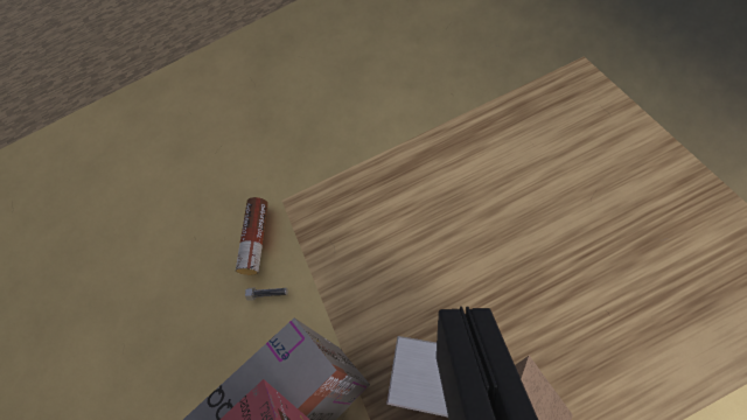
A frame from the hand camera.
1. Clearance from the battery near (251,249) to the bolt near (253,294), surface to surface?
1.2 cm.
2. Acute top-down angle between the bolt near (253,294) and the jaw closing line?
0°.
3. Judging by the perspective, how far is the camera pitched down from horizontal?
62°.
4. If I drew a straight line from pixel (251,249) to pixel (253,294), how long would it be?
3.7 cm.
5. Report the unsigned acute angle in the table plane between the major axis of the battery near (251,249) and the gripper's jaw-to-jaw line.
88°.
